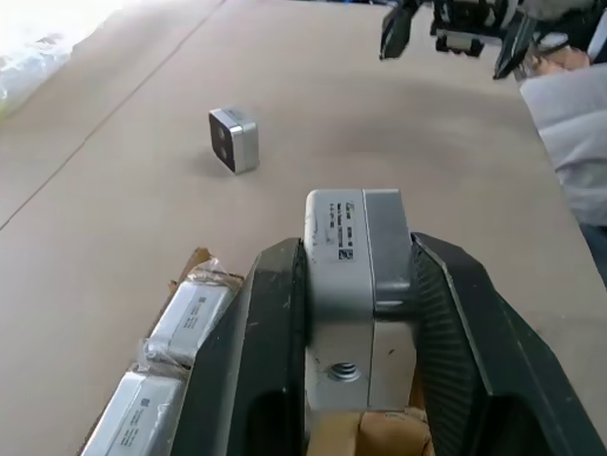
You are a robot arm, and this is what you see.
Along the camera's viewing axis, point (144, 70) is 47.4 cm out.
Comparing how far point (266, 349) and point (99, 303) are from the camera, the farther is point (99, 303).
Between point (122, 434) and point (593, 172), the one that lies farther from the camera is point (593, 172).
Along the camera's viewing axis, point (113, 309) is 25.1 cm out.
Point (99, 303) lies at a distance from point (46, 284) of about 3.7 cm.
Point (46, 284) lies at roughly 26.3 cm from the camera.
